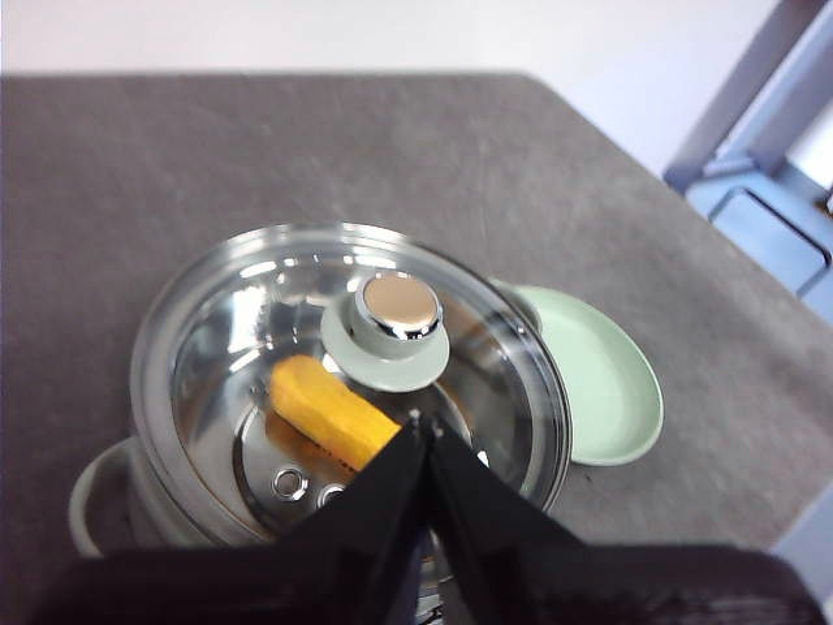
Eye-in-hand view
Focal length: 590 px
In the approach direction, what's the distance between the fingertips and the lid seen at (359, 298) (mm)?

158 mm

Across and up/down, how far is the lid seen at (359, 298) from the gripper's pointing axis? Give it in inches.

1.3 in to the left, 0.9 in down

